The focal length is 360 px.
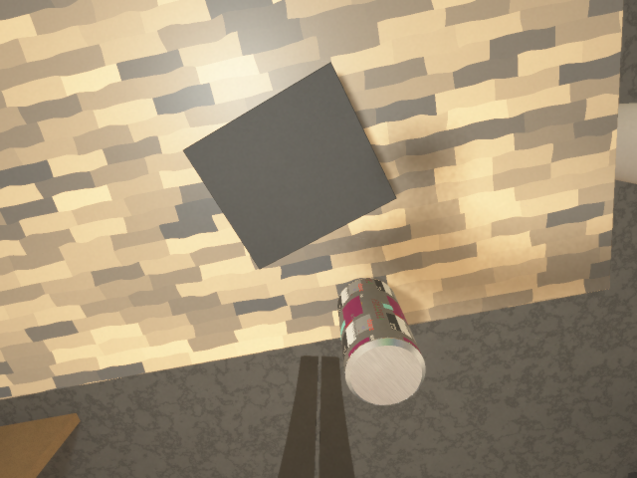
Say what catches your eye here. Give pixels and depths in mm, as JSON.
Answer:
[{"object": "box", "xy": [292, 168], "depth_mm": 304}, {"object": "can", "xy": [377, 345], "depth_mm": 284}]

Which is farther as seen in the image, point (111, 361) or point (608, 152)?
point (111, 361)

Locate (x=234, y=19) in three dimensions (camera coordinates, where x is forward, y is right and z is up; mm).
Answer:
(319, -74, 194)

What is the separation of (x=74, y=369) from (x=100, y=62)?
1.145 feet

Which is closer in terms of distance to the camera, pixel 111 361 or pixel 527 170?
pixel 527 170

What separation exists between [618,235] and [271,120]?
138.5 cm

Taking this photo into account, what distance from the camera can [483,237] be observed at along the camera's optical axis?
384 mm

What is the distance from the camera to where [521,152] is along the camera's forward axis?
0.356 m

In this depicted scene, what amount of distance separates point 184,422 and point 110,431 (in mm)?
305

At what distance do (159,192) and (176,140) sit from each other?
56 mm

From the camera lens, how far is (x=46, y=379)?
439 millimetres

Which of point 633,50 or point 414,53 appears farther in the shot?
point 633,50

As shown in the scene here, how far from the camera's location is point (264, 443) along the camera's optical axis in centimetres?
147.9

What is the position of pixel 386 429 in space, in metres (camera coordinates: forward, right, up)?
(1.458, 0.276, -0.771)

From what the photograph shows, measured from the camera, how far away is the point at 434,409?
142.8 centimetres

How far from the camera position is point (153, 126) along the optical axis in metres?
0.347

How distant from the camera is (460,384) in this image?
139.1 centimetres

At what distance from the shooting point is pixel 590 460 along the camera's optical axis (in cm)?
151.5
